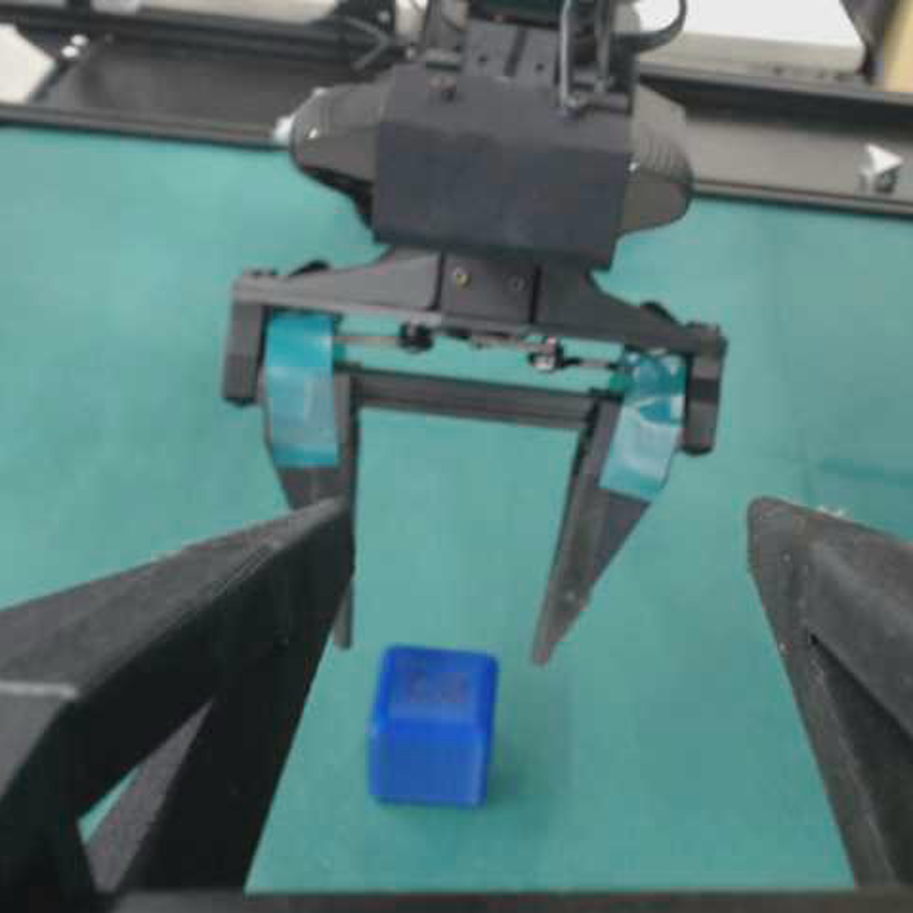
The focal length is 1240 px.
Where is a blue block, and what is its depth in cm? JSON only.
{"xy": [430, 722], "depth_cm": 39.2}
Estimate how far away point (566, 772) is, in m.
0.43
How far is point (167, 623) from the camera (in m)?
0.11
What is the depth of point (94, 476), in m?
0.52
